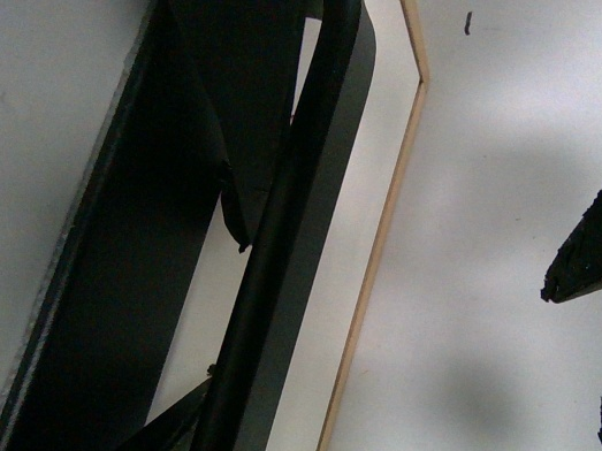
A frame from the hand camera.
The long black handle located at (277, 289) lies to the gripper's left.
